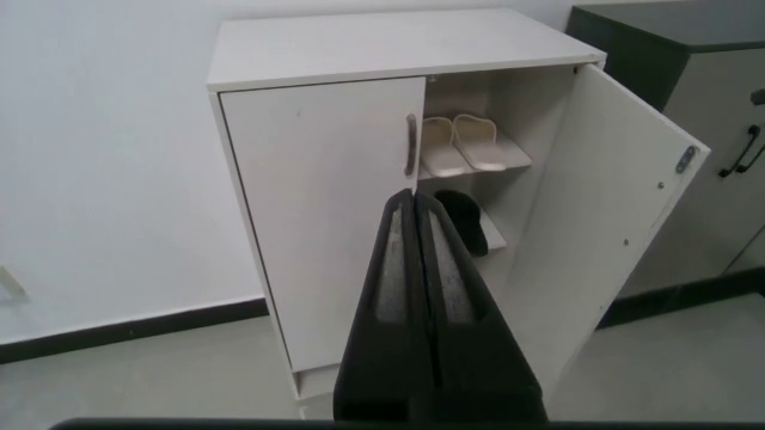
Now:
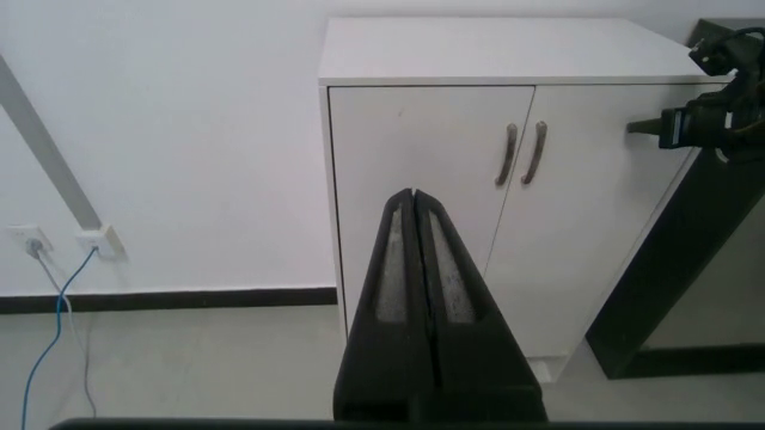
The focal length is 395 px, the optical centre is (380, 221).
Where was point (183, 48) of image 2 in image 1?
[62, 62]
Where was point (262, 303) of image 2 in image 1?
[196, 325]
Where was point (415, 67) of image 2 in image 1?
[307, 66]
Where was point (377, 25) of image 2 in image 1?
[271, 27]
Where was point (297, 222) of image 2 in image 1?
[221, 236]
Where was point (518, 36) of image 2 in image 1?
[410, 30]
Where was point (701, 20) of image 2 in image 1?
[573, 8]
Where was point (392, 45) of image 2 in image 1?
[286, 46]
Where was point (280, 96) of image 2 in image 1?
[182, 106]
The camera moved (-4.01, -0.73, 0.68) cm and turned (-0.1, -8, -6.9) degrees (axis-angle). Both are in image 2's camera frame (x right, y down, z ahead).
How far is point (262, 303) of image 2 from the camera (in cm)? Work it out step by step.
Same point in image 1: (196, 325)
Lens distortion: small
With the camera's turn undone = (196, 325) rotated by (0.1, 8, 6.9) degrees = (249, 300)
Parallax in x = 249 - 262 = -13 px
Pixels from centre = 249 - 380 = -131 px
Depth = (focal length × move right - pixels from centre × move ahead) / parallax = (395 × (-4.01) - (-131) × 0.68) / (-13) = (-1583.95 - (-89.08)) / (-13) = -1494.87 / (-13) = 115.0 cm
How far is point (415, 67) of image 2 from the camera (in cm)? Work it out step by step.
Same point in image 1: (307, 66)
Lens distortion: small
With the camera's turn undone = (307, 66) rotated by (0.1, 8, 6.9) degrees = (382, 63)
Parallax in x = 382 - 415 = -33 px
Pixels from centre = 382 - 380 = 2 px
Depth = (focal length × move right - pixels from centre × move ahead) / parallax = (395 × (-4.01) - 2 × 0.68) / (-33) = (-1583.95 - 1.36) / (-33) = -1585.31 / (-33) = 48.0 cm
